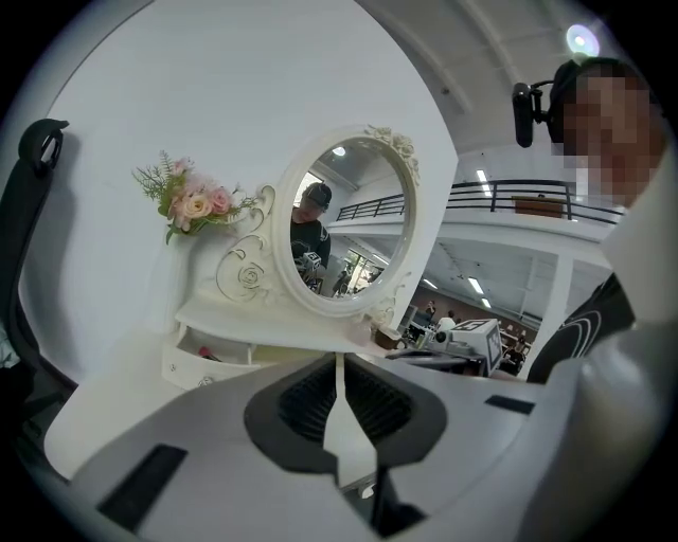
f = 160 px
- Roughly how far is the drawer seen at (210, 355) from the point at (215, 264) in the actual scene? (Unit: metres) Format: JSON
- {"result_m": 0.219}
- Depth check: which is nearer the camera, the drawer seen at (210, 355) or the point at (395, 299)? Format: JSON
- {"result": "drawer seen at (210, 355)"}
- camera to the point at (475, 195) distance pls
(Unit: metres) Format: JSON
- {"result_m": 2.382}
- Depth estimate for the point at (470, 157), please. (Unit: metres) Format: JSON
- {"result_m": 2.370}
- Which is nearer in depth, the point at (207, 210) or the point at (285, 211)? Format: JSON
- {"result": "point at (207, 210)"}
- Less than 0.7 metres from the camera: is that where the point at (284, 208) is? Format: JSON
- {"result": true}
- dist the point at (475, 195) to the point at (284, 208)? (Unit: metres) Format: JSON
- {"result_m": 3.699}
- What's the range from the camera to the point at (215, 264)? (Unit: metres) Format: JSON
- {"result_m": 0.348}
